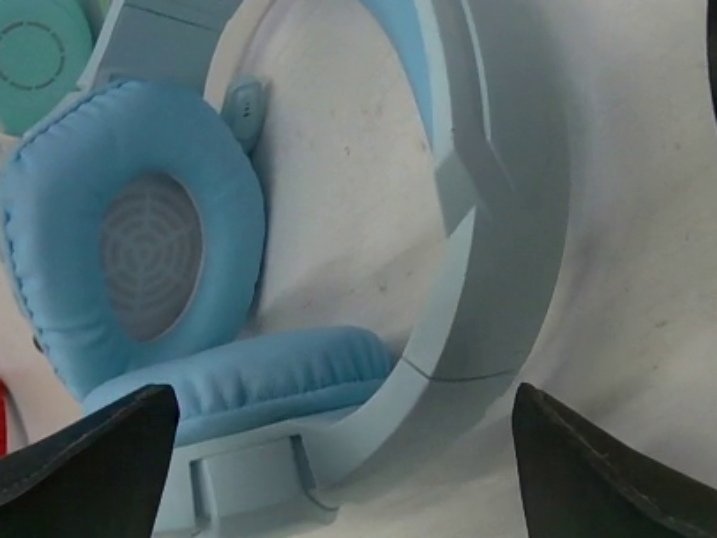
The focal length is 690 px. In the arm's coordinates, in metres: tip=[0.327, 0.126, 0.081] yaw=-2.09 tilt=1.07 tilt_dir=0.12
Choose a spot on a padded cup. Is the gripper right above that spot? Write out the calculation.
Padded cup: pixel (131, 133)
Spot straight below the gripper: (373, 401)
Offset right in the picture ~ -0.106 m
Offset up in the picture ~ 0.071 m
Picture right, in the arm's axes = (cos(yaw), sin(yaw)) = (cos(-2.09), sin(-2.09)) = (-0.496, -0.868)
Picture up, in the arm's axes = (-sin(yaw), cos(yaw)) = (0.868, -0.496)
Move = offset right * picture right + offset up * picture up = -0.106 * (-0.496, -0.868) + 0.071 * (0.868, -0.496) = (0.114, 0.057) m
Goal = tip + move = (0.327, 0.126) + (0.114, 0.057) = (0.441, 0.183) m
Length of the move = sqrt(0.114**2 + 0.057**2) = 0.127 m
Lined up (within 0.02 m)? 0.127 >= 0.02, so no
